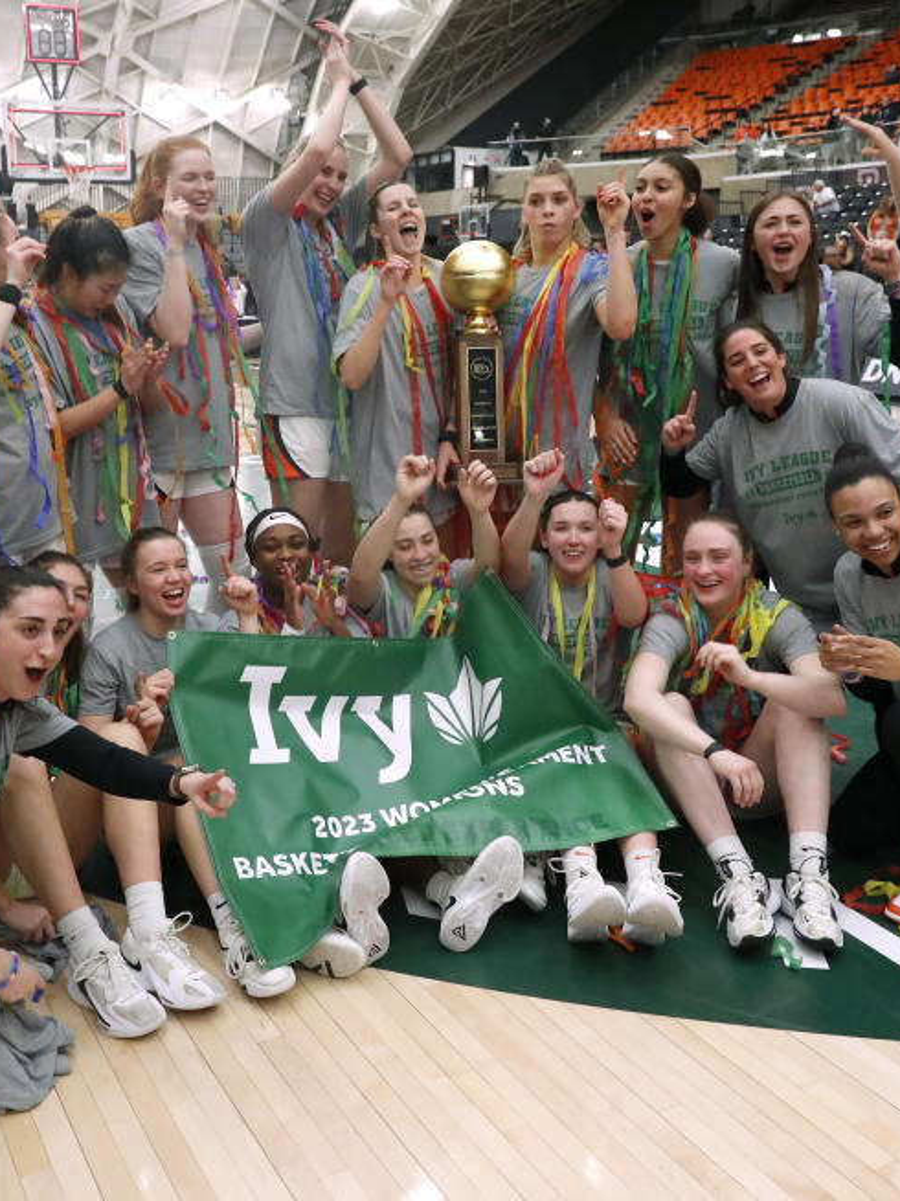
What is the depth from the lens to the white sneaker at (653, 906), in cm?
258.2
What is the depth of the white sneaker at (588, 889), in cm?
261.7
